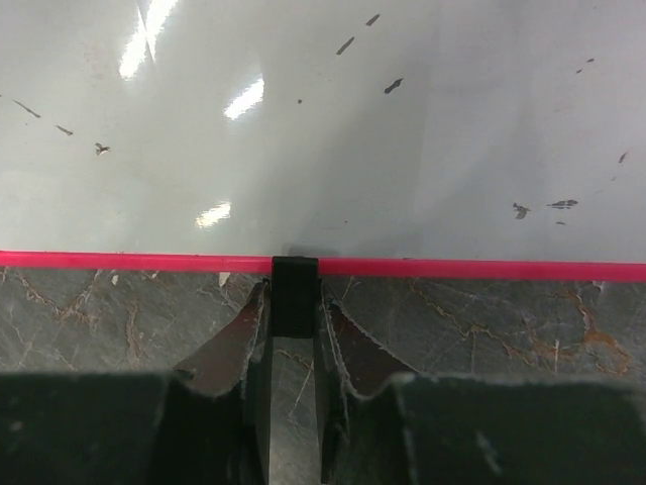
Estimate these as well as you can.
I'd like the distance from the camera to the black clip at (x=294, y=275). (in cm) Format: JSON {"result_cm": 12.3}
Which of the two, the spot at pixel (x=132, y=260) or the spot at pixel (x=115, y=295), is further from the camera? Format: JSON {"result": "spot at pixel (x=115, y=295)"}
From where this photo was taken, how far away is the spot at pixel (x=442, y=152) in cm? Format: JSON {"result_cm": 12.2}
Quick sanity check: the spot at pixel (x=411, y=57) more than 20 cm out from the camera? Format: JSON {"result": false}
Tell me the distance from the viewpoint to the spot at pixel (x=539, y=88). (in cm) Format: JSON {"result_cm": 11.7}
Let me know the depth of the spot at pixel (x=477, y=265). (in cm) Format: JSON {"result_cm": 13.0}
